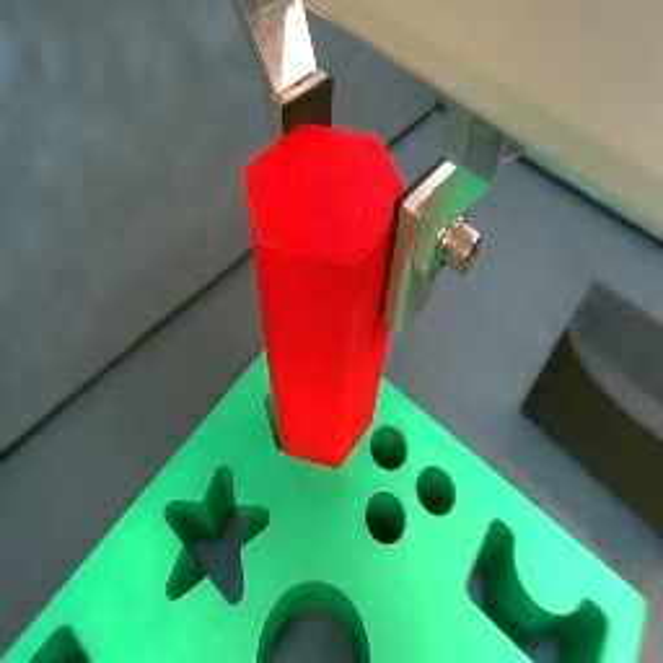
Of the spot at [252, 438] and the spot at [426, 107], nearest the camera position is the spot at [252, 438].
Of the spot at [330, 185] and the spot at [156, 231], nearest the camera position is the spot at [330, 185].
Of the spot at [495, 542] and the spot at [236, 182], nearest the camera position is the spot at [495, 542].
The camera sees the spot at [242, 586] at a depth of 24.1 centimeters.
The distance separating the spot at [252, 438] and the spot at [426, 107] is roughly 41.2 centimeters.
